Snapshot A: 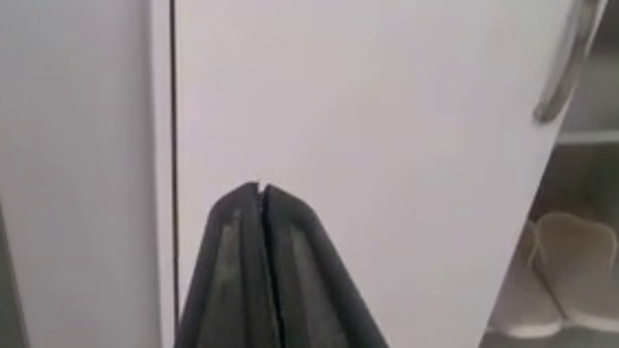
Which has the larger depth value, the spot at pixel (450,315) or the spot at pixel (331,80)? the spot at pixel (450,315)
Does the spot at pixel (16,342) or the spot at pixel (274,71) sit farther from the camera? the spot at pixel (16,342)
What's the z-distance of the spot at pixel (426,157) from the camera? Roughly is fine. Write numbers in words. forty-two centimetres
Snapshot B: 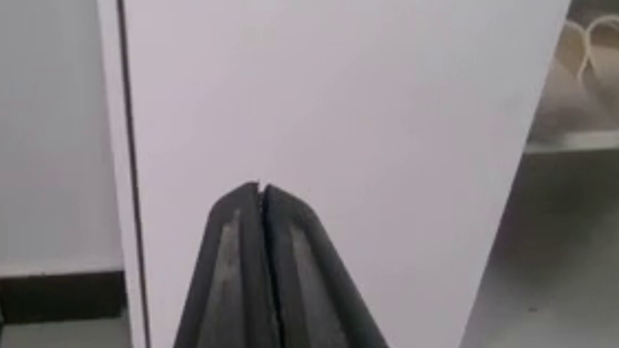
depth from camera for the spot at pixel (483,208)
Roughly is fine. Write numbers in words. forty-four centimetres
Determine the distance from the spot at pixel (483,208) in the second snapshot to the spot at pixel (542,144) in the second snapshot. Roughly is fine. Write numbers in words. eight centimetres
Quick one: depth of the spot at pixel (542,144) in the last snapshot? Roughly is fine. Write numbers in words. forty-nine centimetres
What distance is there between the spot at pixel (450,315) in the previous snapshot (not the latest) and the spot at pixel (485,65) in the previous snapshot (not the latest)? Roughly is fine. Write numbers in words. nineteen centimetres
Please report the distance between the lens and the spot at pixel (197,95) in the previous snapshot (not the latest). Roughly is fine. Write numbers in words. thirty-six centimetres
